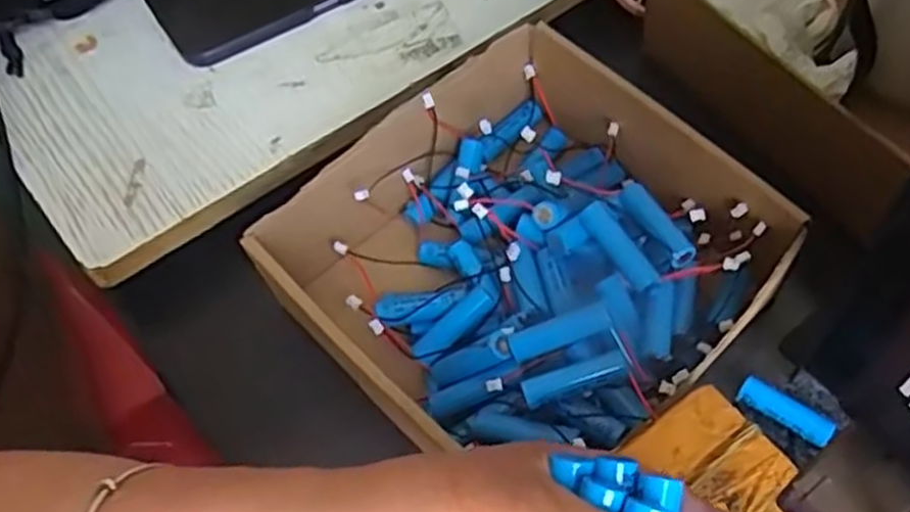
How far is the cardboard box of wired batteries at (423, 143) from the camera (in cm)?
43.0
